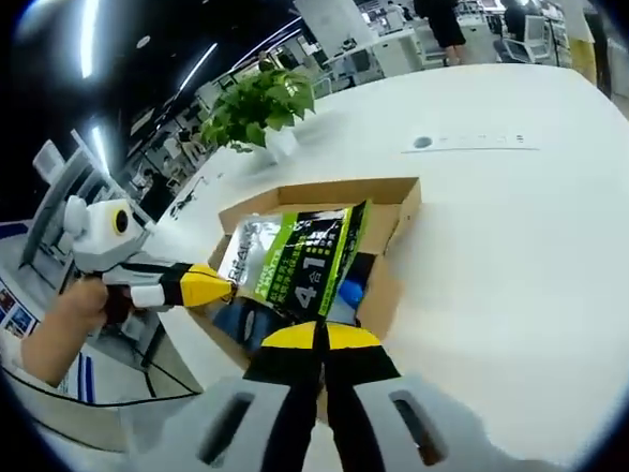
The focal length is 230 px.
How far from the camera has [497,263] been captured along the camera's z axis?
0.654 ft

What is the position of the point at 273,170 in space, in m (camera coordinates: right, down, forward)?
(-0.131, -0.209, 0.691)

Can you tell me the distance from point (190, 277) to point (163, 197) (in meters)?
2.890

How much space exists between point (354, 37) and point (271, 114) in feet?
11.936

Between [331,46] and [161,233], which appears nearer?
[161,233]

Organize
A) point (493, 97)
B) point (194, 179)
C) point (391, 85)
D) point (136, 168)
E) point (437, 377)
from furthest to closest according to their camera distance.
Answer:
1. point (136, 168)
2. point (194, 179)
3. point (391, 85)
4. point (493, 97)
5. point (437, 377)

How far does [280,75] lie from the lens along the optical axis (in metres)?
0.533

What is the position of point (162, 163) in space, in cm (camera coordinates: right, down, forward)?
(-431.3, -197.0, 507.3)

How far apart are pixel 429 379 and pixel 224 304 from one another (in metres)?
0.219

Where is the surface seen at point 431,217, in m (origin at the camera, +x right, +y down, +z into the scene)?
(0.167, -0.025, 0.293)

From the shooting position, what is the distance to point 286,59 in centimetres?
445.6

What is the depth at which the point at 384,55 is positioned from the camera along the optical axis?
6.768 feet

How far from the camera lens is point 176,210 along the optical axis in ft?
3.847

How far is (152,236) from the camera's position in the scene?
122.3 centimetres

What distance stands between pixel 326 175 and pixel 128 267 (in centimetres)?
43.3

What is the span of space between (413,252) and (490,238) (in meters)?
0.108

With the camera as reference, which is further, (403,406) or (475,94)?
(475,94)

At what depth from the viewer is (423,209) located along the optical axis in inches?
12.06

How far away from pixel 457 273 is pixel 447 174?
18.1cm

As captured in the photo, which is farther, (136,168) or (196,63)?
(136,168)

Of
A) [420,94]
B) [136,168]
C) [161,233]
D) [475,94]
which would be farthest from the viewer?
[136,168]

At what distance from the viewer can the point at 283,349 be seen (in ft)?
0.265

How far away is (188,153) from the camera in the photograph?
15.958 feet
